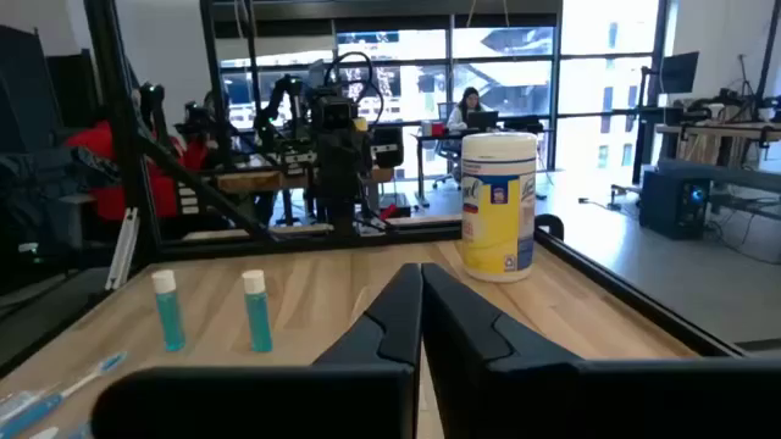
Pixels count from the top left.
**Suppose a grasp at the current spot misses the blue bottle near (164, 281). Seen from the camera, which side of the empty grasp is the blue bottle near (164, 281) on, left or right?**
left

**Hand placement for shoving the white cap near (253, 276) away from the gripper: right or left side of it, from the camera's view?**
right

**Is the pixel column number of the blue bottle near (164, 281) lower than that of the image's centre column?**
yes

